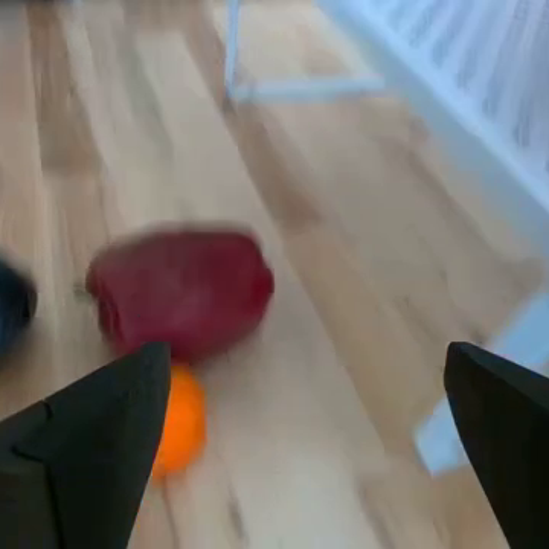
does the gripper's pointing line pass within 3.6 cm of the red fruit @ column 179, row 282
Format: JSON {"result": false}
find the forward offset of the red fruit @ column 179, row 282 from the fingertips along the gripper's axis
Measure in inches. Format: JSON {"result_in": 3.9}
